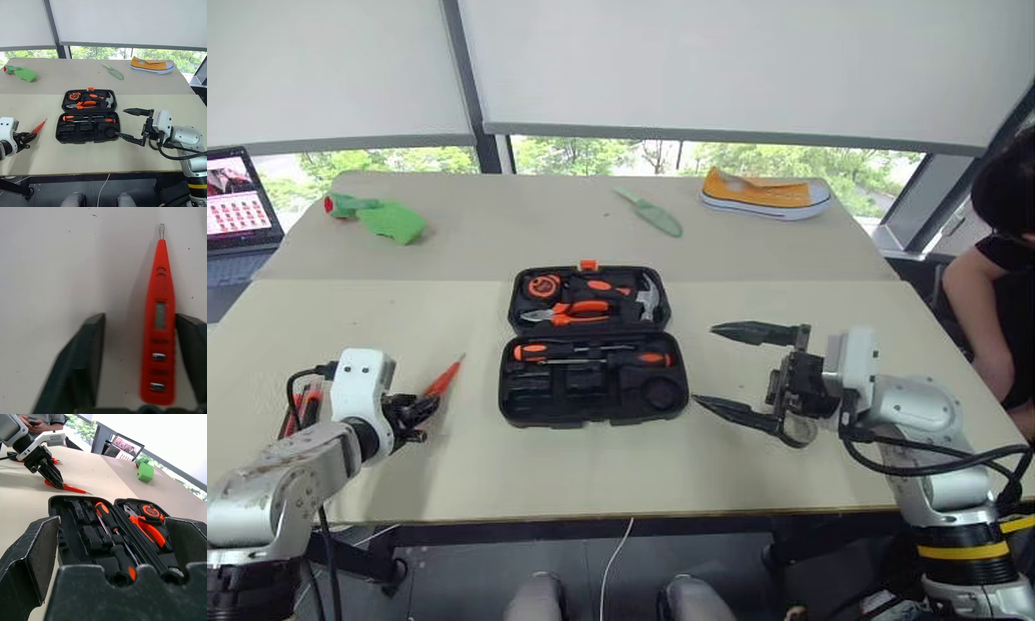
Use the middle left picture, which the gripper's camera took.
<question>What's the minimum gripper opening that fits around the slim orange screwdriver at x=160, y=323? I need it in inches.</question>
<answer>0.6 inches</answer>
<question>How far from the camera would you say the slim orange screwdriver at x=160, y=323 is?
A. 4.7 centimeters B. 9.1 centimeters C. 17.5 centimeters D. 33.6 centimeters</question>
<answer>B</answer>
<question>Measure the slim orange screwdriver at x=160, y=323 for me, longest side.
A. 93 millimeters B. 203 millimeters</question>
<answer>A</answer>
